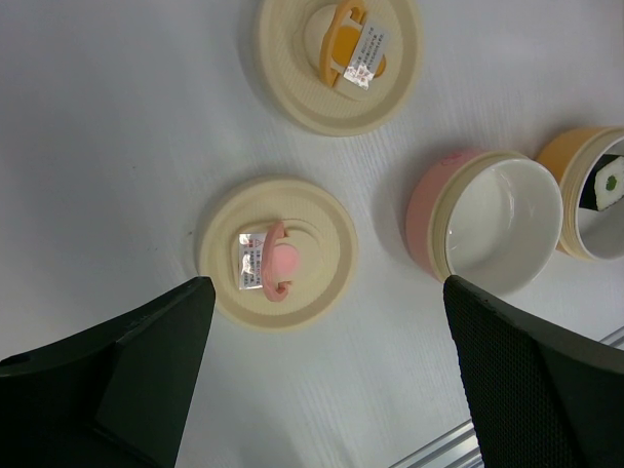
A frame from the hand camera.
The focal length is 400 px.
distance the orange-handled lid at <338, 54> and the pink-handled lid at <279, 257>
139 millimetres
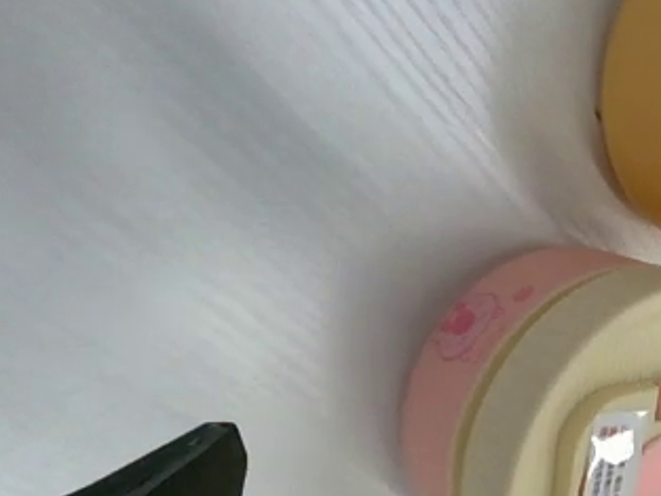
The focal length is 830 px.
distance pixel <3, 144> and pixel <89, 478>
89 millimetres
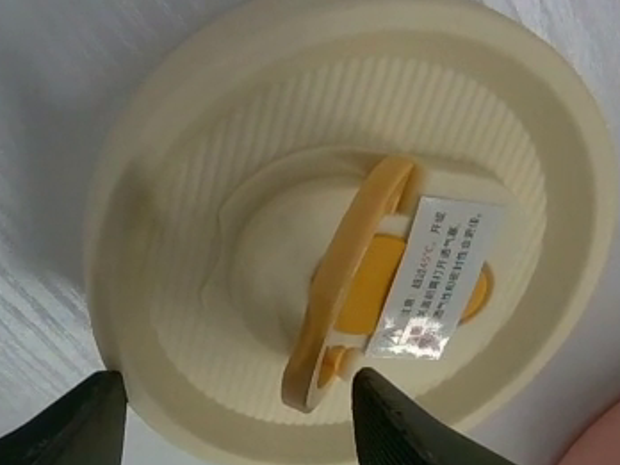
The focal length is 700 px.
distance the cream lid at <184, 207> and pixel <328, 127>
31 millimetres
